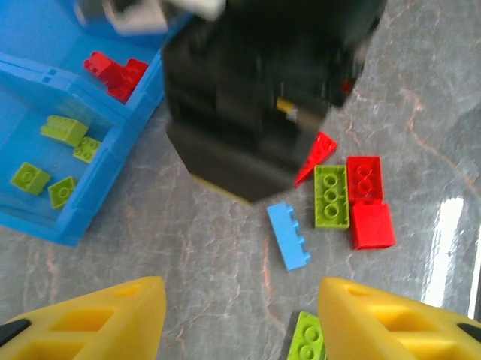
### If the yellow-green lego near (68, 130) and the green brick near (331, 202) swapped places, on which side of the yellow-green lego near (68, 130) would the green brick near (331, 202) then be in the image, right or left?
Left

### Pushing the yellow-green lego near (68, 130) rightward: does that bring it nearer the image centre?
Yes

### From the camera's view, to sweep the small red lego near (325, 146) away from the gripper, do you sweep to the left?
No

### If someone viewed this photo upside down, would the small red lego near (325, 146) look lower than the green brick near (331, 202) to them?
Yes

